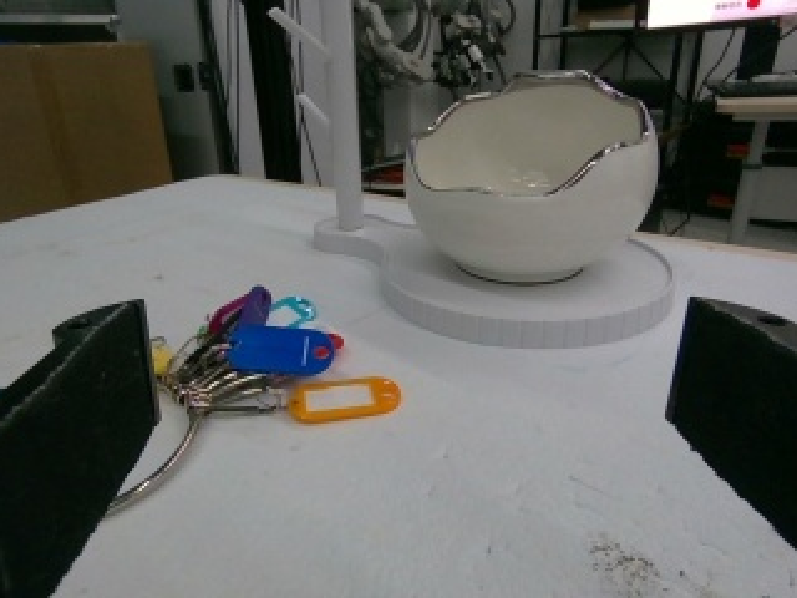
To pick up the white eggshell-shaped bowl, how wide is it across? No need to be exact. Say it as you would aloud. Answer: twelve centimetres
